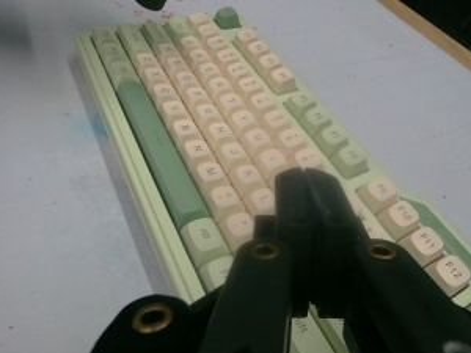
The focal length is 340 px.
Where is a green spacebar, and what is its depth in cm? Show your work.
Location: (184, 204)
Edge pixels: (146, 159), (173, 146)
Apparent span = sqrt((173 - 146)**2 + (159 - 146)**2) = 30 px
True span ~ 1.7 cm
Distance from the camera = focal length * true span / apparent span = 340 * 1.7 / 30 = 19.3 cm
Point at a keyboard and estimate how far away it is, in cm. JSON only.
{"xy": [217, 121], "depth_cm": 21.9}
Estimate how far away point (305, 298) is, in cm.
8.2
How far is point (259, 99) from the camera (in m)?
0.232
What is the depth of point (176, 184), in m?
0.183
